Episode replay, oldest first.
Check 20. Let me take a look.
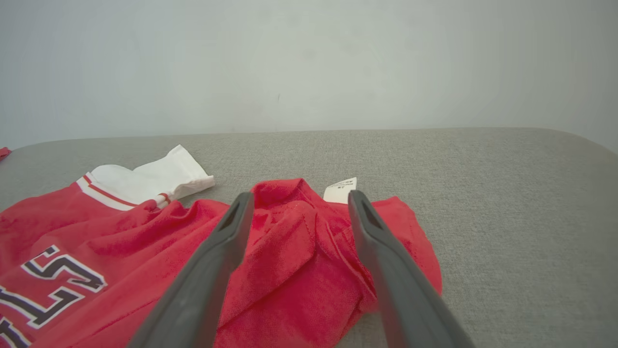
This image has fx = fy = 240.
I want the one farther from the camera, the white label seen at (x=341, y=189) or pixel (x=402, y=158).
pixel (x=402, y=158)

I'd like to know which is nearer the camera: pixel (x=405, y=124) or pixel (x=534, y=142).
pixel (x=534, y=142)

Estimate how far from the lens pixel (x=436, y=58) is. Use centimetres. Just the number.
39.8

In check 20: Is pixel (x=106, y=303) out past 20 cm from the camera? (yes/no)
no

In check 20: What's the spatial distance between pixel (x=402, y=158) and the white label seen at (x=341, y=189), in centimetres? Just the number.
10.8

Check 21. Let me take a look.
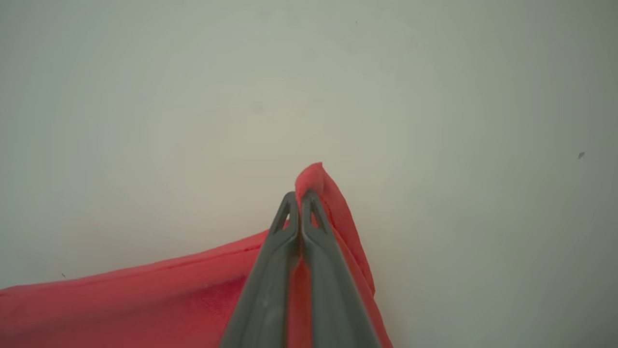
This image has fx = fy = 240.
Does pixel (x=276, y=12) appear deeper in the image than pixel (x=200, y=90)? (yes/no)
no

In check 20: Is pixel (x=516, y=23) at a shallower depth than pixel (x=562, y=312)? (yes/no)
no

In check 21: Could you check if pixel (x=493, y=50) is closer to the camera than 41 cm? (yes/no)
yes

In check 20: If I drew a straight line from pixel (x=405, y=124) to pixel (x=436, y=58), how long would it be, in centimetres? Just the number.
12.5

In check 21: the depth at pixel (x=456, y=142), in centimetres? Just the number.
20.0

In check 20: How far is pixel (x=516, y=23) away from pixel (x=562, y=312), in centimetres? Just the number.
43.7

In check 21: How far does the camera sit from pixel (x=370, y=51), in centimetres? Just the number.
20.4

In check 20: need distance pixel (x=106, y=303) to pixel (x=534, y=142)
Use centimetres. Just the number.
44.7

